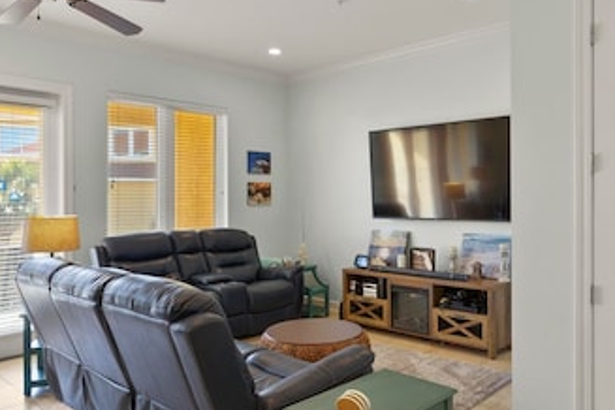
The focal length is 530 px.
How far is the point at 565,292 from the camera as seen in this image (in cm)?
244

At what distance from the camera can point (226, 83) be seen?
20.3 feet

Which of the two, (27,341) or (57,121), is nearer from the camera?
(27,341)

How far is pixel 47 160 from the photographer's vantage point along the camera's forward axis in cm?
501

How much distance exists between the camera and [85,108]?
517 centimetres

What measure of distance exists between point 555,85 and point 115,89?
4212mm

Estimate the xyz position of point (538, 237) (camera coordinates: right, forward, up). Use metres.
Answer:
(1.16, 2.54, -0.16)

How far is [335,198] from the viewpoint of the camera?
623 cm

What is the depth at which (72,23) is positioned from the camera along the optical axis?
4898 millimetres

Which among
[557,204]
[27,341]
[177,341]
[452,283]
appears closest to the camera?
[177,341]

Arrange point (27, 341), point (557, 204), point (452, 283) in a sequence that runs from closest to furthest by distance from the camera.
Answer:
point (557, 204)
point (27, 341)
point (452, 283)

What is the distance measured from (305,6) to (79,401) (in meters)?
3.17

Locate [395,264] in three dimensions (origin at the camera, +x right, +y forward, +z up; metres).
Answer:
(0.93, 5.39, -0.60)

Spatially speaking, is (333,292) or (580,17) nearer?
(580,17)

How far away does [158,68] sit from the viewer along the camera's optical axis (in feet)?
18.5

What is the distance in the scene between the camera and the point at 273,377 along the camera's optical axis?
277 centimetres

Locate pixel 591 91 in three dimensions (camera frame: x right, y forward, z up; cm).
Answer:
(132, 231, 53)

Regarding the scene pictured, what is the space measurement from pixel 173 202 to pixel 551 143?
425 centimetres

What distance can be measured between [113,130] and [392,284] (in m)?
3.08

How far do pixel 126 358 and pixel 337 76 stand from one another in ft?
14.3

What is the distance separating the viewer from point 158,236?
5396 mm

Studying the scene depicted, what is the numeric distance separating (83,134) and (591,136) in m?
4.39

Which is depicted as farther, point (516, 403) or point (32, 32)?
point (32, 32)
